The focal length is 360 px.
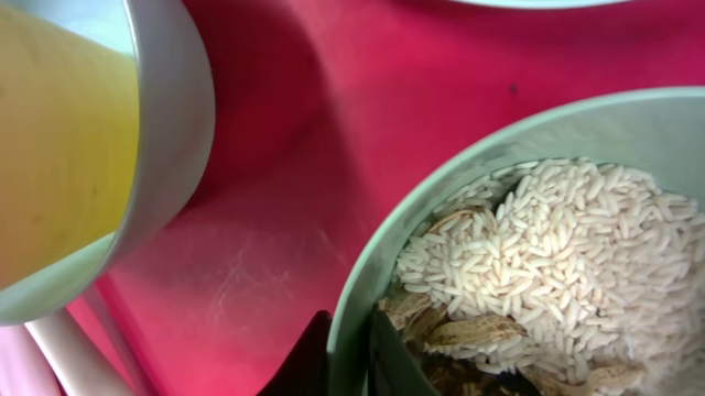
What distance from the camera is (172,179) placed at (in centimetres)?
9.3

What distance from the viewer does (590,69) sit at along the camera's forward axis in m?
0.097

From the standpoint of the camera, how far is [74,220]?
0.079m

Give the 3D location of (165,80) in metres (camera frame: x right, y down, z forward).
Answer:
(-0.042, -0.027, 0.081)

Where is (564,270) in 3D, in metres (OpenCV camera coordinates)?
(0.058, 0.020, 0.096)

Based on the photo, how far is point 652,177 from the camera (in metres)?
0.094

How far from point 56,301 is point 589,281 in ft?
0.456

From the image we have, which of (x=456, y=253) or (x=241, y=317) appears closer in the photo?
(x=456, y=253)

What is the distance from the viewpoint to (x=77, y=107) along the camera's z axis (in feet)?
0.245

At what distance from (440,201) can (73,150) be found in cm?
8.7

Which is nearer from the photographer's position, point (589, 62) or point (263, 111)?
point (589, 62)

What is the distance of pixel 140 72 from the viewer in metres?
0.071

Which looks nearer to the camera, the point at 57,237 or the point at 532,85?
the point at 57,237

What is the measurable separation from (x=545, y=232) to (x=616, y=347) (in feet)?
0.121

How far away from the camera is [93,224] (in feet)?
0.278

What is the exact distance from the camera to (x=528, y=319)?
97mm

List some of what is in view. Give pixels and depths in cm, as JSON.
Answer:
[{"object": "green bowl", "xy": [617, 125], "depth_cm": 8.1}]
